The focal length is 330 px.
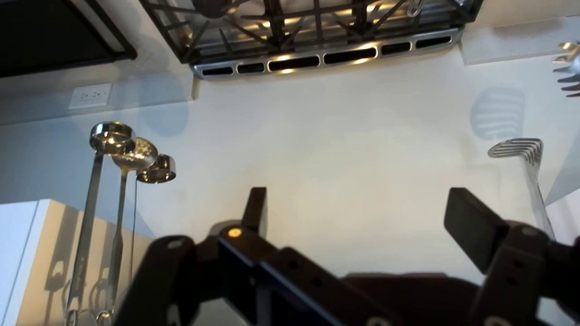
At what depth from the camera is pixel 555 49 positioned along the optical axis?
0.854 meters

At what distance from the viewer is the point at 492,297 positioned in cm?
7.9

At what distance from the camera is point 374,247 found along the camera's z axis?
29.32 inches

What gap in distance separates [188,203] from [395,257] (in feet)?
1.680

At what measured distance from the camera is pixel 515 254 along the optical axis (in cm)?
9.7

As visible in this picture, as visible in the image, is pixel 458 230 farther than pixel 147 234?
No

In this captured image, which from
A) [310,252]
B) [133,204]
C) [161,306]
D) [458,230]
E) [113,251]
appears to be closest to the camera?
[161,306]

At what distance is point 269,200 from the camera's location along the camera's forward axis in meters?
0.815

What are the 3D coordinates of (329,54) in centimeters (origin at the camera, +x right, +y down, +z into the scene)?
(9.6, -28.7, 86.4)

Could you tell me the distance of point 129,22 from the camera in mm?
793

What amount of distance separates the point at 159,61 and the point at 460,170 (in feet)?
2.734

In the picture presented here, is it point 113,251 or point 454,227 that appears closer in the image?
point 454,227

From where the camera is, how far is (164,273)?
0.094m

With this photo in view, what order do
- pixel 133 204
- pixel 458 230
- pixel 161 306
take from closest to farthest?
1. pixel 161 306
2. pixel 458 230
3. pixel 133 204

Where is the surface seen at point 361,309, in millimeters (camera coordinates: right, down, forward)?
(15, 32, 74)

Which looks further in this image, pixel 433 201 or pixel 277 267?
pixel 433 201

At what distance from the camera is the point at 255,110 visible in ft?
3.005

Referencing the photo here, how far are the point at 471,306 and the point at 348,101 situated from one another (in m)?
0.841

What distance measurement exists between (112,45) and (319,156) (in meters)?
0.603

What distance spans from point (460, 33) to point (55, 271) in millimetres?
972

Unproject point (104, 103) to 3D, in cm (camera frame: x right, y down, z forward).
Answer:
(-54.1, -17.6, 95.8)

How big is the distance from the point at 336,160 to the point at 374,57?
0.292 meters

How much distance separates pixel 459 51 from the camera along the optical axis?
35.84 inches
